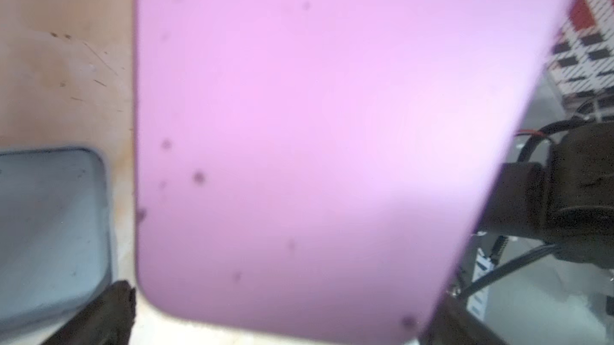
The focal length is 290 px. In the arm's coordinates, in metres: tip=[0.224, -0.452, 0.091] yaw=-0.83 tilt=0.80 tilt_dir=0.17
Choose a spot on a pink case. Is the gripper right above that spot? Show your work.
Pink case: at (351, 13)
Where the gripper would land: (200, 255)
Error right in the picture ≈ -0.020 m, after correcting for the viewing angle (in raw pixels, the point is right of the landing spot)
Error up in the picture ≈ 0.059 m
Picture right, in the arm's axes = (cos(yaw), sin(yaw)) = (cos(-0.83), sin(-0.83)) = (0.675, -0.738)
Picture up, in the arm's axes = (-sin(yaw), cos(yaw)) = (0.738, 0.675)
Move = error right × picture right + error up × picture up = -0.020 × (0.675, -0.738) + 0.059 × (0.738, 0.675) = (0.030, 0.055) m
New position = tip + move = (0.224, -0.452) + (0.030, 0.055) = (0.254, -0.397) m
Length of the move = √(0.030² + 0.055²) = 0.063 m
Lined up (within 0.02 m)? 0.063 ≥ 0.02, so no
